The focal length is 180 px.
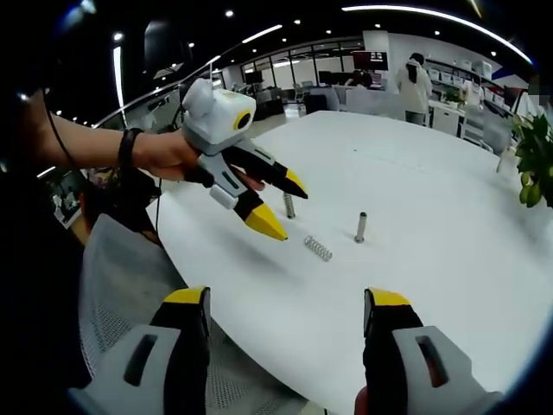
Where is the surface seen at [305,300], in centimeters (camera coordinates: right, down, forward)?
(3.0, 12.1, 22.7)

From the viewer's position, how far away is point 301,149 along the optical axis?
61.0cm

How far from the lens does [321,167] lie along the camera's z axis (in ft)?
1.599

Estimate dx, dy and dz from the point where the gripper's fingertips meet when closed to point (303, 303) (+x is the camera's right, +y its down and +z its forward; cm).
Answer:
(2.3, 6.2, 9.8)

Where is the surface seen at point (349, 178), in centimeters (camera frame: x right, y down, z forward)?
(16.3, -8.1, 42.5)

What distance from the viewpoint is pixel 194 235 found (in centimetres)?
36.5

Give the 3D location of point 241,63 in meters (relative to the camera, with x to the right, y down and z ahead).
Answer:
(-1.426, -5.037, 4.601)

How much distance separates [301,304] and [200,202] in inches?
14.81

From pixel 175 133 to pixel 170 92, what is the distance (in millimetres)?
6666

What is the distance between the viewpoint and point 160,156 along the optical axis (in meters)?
0.185

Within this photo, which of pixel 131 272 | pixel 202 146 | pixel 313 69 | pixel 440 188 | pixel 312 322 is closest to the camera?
pixel 202 146

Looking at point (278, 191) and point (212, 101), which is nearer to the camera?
point (212, 101)

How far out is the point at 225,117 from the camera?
6.27 inches

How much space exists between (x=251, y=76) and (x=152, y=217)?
532.3 centimetres

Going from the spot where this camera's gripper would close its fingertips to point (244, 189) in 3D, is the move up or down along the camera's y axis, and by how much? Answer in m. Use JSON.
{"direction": "up", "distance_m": 0.085}

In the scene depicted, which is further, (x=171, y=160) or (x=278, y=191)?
(x=278, y=191)

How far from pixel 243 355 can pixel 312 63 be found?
656.0 centimetres

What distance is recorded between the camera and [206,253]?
320 millimetres

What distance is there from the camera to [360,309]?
0.199 m

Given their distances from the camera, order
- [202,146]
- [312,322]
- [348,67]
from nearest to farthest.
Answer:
[202,146] < [312,322] < [348,67]

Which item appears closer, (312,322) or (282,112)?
(312,322)

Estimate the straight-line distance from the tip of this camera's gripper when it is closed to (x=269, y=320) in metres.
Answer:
0.122

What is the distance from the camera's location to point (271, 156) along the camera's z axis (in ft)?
0.829

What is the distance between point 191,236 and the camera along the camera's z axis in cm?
36.4

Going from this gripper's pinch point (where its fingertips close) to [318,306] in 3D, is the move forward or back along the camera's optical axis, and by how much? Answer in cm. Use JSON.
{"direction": "forward", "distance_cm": 9.1}

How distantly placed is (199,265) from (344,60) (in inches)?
253.48

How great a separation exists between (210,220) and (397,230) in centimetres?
38.8
